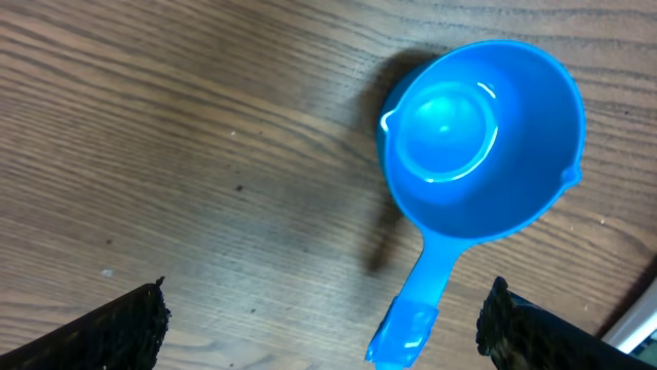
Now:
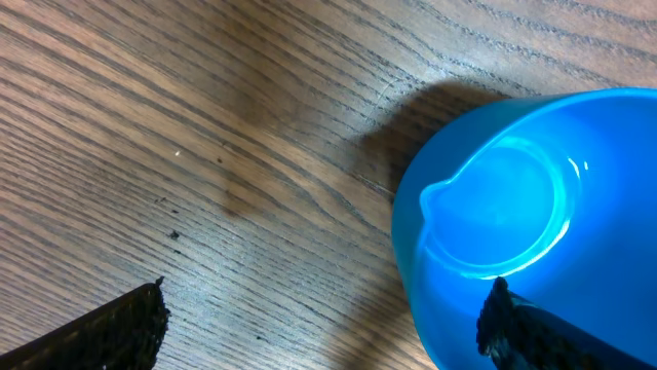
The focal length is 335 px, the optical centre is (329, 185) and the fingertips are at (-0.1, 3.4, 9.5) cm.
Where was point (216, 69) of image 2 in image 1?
[248, 74]
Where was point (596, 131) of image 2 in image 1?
[492, 68]
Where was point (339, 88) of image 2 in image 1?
[328, 71]
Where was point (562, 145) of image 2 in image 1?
[480, 82]
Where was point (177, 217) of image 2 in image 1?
[239, 176]
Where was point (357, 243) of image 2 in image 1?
[360, 172]
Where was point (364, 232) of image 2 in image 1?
[363, 164]
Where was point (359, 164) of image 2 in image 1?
[351, 119]
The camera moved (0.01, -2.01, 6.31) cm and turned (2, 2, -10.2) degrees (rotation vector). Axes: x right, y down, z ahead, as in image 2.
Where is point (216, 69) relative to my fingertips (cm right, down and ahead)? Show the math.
Match in image 1: (248, 74)
Lens distortion: small
With the camera's turn undone = (248, 74) rotated by (-2, -2, 10.2) degrees = (257, 72)
Shift in x = 257 - 216 = 41 px
Pixels from centre = 257 - 329 = -72 px
Depth = (focal length · move right - pixels from centre · move ahead) / shift = (335 · 0.01 - (-72) · 6.31) / 41 = (3.35 - (-454.32)) / 41 = 457.67 / 41 = 11.2 cm
Right of the camera = (x - centre x) · depth / focal length = (216 - 329) · 11.2 / 335 = -3.8 cm
Down from the camera = (y - centre y) · depth / focal length = (69 - 185) · 11.2 / 335 = -3.9 cm
Offset = (right, down, depth) - fingertips = (-3.8, -3.9, 11.2) - (-0.1, 3.4, 9.5) = (-3.7, -7.3, 1.7) cm
If I closed now, would that point be between the fingertips? no
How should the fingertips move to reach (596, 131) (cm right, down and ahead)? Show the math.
Match in image 1: (492, 68)
Lens distortion: small
With the camera's turn undone = (492, 68) rotated by (-2, -2, 10.2) degrees = (493, 111)
Shift in x = 493 - 596 = -103 px
Pixels from centre = 493 - 329 = 164 px
Depth = (focal length · move right - pixels from centre · move ahead) / shift = (335 · 0.01 - 164 · 6.31) / (-103) = (3.35 - 1034.84) / (-103) = -1031.49 / (-103) = 10.0 cm
Right of the camera ≈ 8.1 cm
Down from the camera ≈ -1.7 cm
Offset = (right, down, depth) - fingertips = (8.1, -1.7, 10.0) - (-0.1, 3.4, 9.5) = (8.2, -5.1, 0.5) cm
If I closed now, would that point be between the fingertips? no
